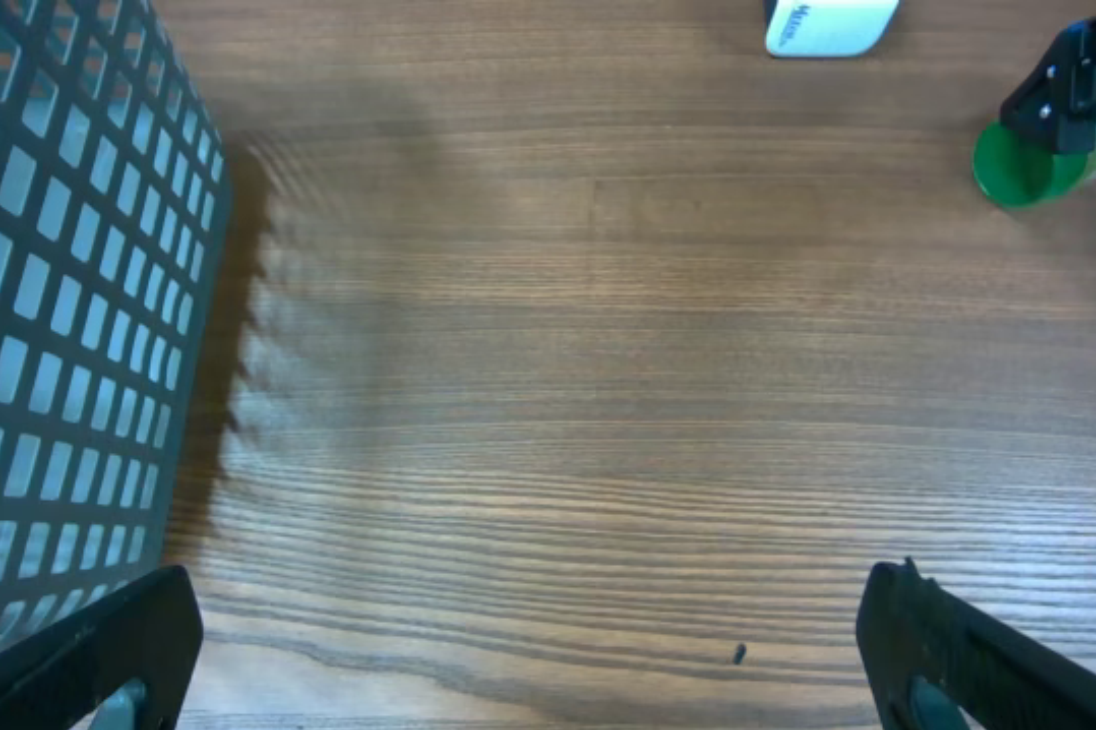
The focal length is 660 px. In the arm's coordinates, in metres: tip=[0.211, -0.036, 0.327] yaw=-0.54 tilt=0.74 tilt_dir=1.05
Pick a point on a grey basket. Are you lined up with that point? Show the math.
Grey basket: at (57, 194)
Going straight down, the gripper lands at: (534, 570)
Gap right in the image ~ -0.207 m
Gap up in the image ~ 0.155 m
Image right, in the arm's axes = (cos(yaw), sin(yaw)) = (cos(-0.54), sin(-0.54)) = (0.858, -0.514)
Image up, in the arm's axes = (-sin(yaw), cos(yaw)) = (0.514, 0.858)
Move = gap right * image right + gap up * image up = -0.207 * (0.858, -0.514) + 0.155 * (0.514, 0.858) = (-0.098, 0.239) m
New position = tip + move = (0.211, -0.036) + (-0.098, 0.239) = (0.113, 0.203) m
Length of the move = sqrt((-0.098)**2 + 0.239**2) = 0.258 m
Lined up (within 0.02 m)? 0.258 >= 0.02, so no
